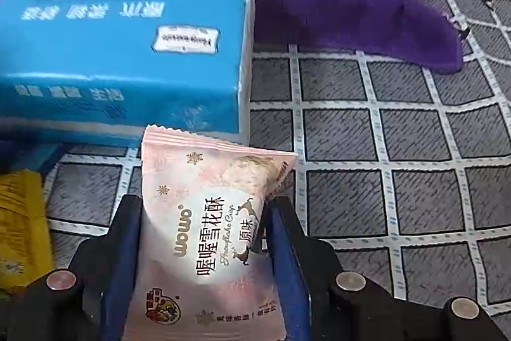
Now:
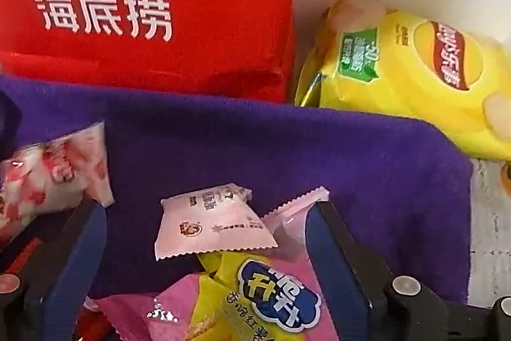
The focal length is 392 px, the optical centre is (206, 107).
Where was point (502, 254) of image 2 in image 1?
out of view
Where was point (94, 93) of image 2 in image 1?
out of view
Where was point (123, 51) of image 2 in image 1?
out of view
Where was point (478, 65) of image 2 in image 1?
out of view
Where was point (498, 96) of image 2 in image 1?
out of view
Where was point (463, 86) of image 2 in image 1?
out of view
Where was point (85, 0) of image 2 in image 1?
out of view
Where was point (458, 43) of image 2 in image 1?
out of view
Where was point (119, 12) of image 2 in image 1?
out of view
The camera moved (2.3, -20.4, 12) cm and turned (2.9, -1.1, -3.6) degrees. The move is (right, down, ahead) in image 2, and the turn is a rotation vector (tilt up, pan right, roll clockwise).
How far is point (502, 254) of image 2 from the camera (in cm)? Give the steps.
In image 1: out of view, so can't triangulate
Depth by eye ≈ 18.5 cm
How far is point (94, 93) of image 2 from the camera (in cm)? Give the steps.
In image 1: out of view, so can't triangulate
Depth by eye ≈ 26.0 cm
